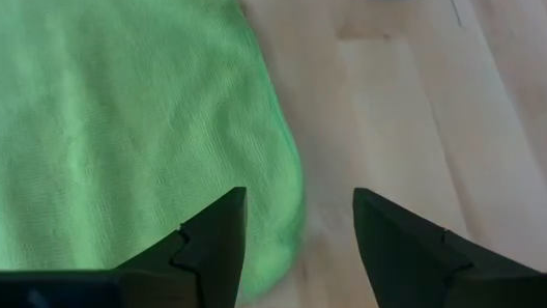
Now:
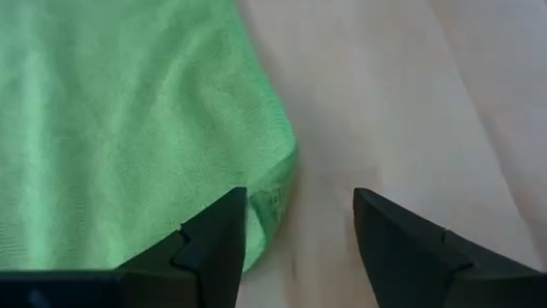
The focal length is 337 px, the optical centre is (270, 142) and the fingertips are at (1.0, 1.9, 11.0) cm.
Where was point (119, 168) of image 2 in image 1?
[157, 190]
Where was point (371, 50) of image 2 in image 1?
[368, 99]
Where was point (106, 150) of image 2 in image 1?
[144, 173]
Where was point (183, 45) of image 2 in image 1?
[214, 84]
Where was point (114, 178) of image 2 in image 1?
[153, 199]
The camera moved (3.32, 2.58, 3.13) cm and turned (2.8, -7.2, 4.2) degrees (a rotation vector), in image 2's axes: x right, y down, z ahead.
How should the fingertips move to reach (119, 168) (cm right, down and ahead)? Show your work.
Match in image 1: (157, 190)
Lens distortion: small
Without the rotation = (157, 190) rotated by (-2.8, 7.2, -4.2) degrees = (206, 212)
Parallax in x = 206 - 119 = 87 px
Pixels from centre = 206 - 270 = -64 px
Depth = (focal length × move right - pixels from centre × move ahead) / parallax = (337 × 3.32 - (-64) × 3.13) / 87 = (1118.84 - (-200.32)) / 87 = 1319.16 / 87 = 15.2 cm
Right of the camera = (x - centre x) × depth / focal length = (119 - 270) × 15.2 / 337 = -6.8 cm
Down from the camera = (y - centre y) × depth / focal length = (168 - 142) × 15.2 / 337 = 1.2 cm
Offset = (right, down, depth) - fingertips = (-6.8, 1.2, 15.2) - (1.0, 1.9, 11.0) = (-7.8, -0.7, 4.2) cm
Between the fingers? no
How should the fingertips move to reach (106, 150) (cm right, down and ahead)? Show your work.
Match in image 1: (144, 173)
Lens distortion: small
Without the rotation = (144, 173) rotated by (-2.8, 7.2, -4.2) degrees = (193, 196)
Parallax in x = 193 - 106 = 87 px
Pixels from centre = 193 - 270 = -77 px
Depth = (focal length × move right - pixels from centre × move ahead) / parallax = (337 × 3.32 - (-77) × 3.13) / 87 = (1118.84 - (-241.01)) / 87 = 1359.85 / 87 = 15.6 cm
Right of the camera = (x - centre x) × depth / focal length = (106 - 270) × 15.6 / 337 = -7.6 cm
Down from the camera = (y - centre y) × depth / focal length = (150 - 142) × 15.6 / 337 = 0.4 cm
Offset = (right, down, depth) - fingertips = (-7.6, 0.4, 15.6) - (1.0, 1.9, 11.0) = (-8.6, -1.5, 4.6) cm
Between the fingers? no
